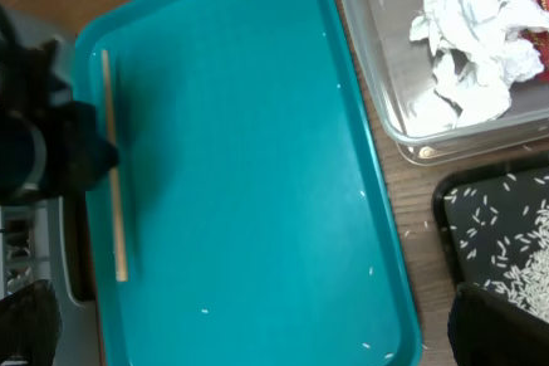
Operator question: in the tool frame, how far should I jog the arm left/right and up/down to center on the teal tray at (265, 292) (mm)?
It's 10 millimeters to the right and 195 millimeters down in the gripper's frame.

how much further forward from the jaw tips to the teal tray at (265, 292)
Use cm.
It's 21.2 centimeters.

